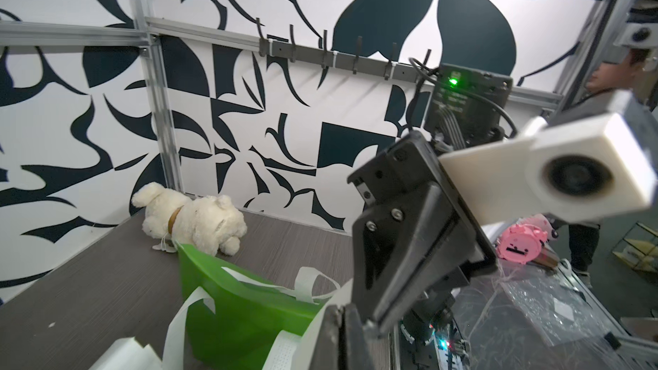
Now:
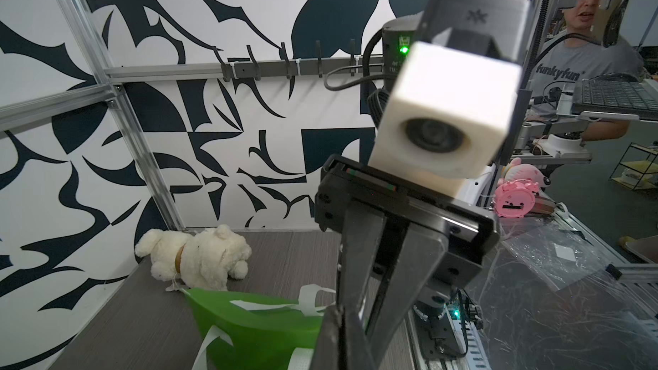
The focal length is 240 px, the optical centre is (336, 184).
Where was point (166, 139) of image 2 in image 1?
[188, 99]
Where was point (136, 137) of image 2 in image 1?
[158, 91]
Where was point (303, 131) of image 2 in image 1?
[324, 124]
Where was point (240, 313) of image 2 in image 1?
[230, 281]
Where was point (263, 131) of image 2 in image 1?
[284, 115]
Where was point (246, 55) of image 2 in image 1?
[286, 35]
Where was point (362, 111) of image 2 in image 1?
[386, 118]
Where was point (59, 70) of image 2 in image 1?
[102, 5]
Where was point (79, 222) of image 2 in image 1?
[83, 158]
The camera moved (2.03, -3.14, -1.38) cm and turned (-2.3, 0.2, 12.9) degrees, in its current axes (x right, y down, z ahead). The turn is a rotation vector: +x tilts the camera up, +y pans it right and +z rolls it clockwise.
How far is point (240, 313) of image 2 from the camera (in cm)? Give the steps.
Same point in image 1: (230, 281)
Lens distortion: small, but non-square pixels can throw off triangulation
Depth ≈ 30.0 cm
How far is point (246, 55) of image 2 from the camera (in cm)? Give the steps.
Same point in image 1: (286, 35)
Lens distortion: small, but non-square pixels can throw off triangulation
Depth ≈ 58.9 cm
